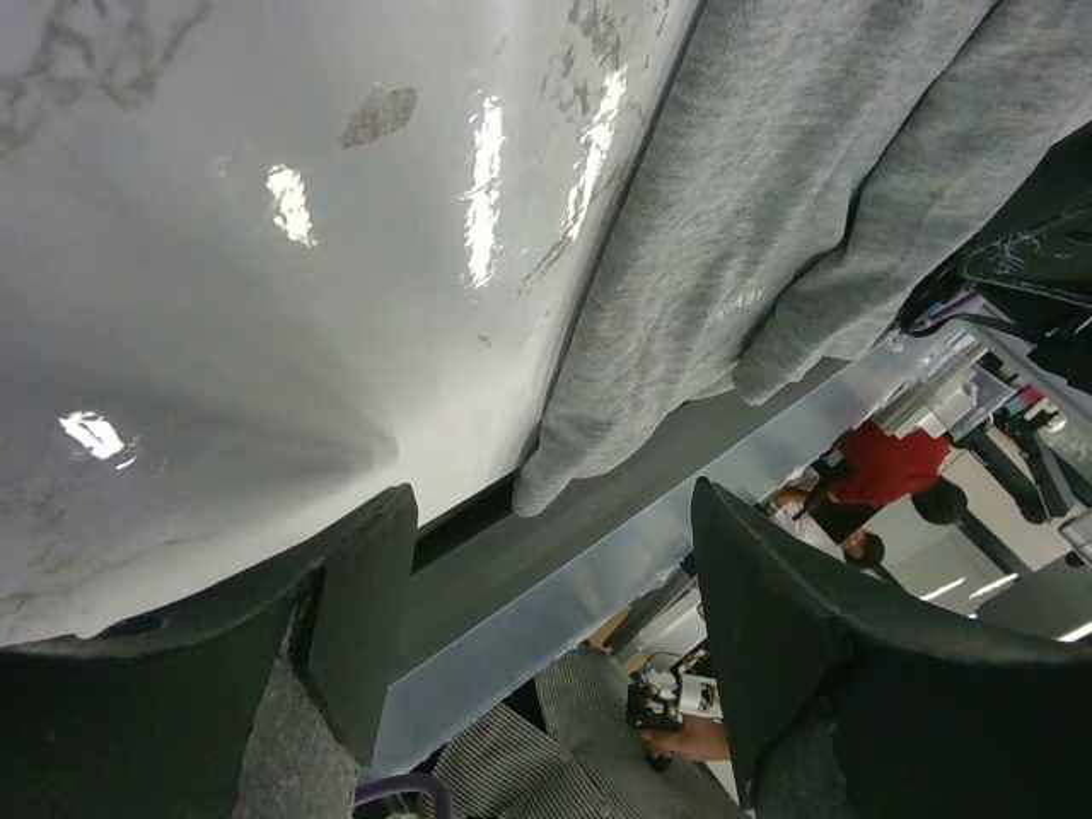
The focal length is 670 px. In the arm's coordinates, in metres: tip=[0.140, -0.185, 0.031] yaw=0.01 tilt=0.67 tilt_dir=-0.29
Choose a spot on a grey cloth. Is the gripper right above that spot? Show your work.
Grey cloth: at (836, 144)
Going straight down, the gripper lands at: (472, 402)
Offset right in the picture ~ 0.094 m
Offset up in the picture ~ 0.037 m
Picture right, in the arm's axes = (cos(yaw), sin(yaw)) = (cos(0.01), sin(0.01)) = (1.000, 0.010)
Picture up, in the arm's axes = (-sin(yaw), cos(yaw)) = (-0.010, 1.000)
Move = offset right * picture right + offset up * picture up = 0.094 * (1.000, 0.010) + 0.037 * (-0.010, 1.000) = (0.094, 0.038) m
Target = tip + move = (0.140, -0.185) + (0.094, 0.038) = (0.234, -0.147) m
Length of the move = sqrt(0.094**2 + 0.038**2) = 0.101 m
Lined up (within 0.02 m)? 0.101 >= 0.02, so no
